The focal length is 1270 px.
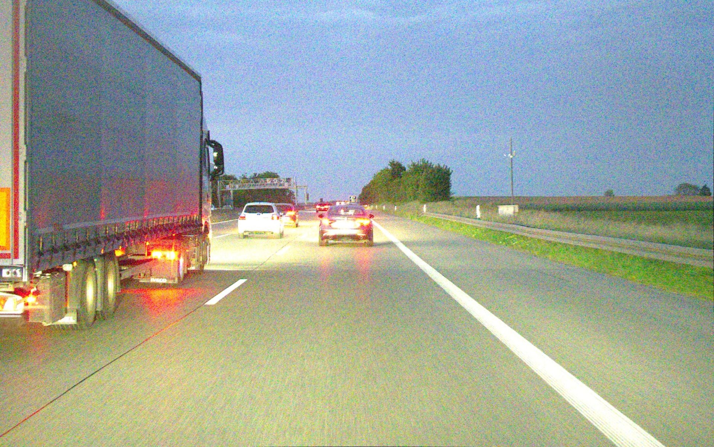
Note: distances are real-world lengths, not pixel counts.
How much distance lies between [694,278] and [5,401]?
15414 millimetres

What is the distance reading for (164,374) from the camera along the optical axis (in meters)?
11.2

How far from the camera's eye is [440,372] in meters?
11.6

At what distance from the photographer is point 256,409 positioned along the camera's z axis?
938 centimetres

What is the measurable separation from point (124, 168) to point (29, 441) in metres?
8.36

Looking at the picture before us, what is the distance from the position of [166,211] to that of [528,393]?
1037cm

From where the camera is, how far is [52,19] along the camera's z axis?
40.5 feet

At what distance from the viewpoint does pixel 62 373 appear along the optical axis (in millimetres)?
11290

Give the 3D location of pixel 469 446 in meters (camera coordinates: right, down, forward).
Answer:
(0.72, 1.43, 8.07)

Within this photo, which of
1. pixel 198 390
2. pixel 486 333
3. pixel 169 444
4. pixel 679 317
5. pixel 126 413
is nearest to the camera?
pixel 169 444

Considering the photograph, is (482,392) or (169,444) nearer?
(169,444)

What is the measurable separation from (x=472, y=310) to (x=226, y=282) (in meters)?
7.21

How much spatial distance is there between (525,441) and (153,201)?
1116 centimetres

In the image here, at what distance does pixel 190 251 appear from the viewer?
2344 cm

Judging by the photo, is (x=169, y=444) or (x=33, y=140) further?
(x=33, y=140)

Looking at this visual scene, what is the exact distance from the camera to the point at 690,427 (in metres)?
8.71

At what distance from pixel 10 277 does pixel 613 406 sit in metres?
5.18

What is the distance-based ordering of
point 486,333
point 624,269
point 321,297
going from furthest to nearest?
point 624,269 > point 321,297 > point 486,333

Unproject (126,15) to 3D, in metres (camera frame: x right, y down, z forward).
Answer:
(-2.86, -2.53, 15.97)

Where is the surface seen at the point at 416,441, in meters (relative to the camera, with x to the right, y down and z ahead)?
(0.40, 1.41, 8.15)

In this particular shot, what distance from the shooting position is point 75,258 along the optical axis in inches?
531

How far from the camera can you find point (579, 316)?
17.2 metres

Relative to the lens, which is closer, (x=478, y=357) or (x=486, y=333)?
(x=478, y=357)
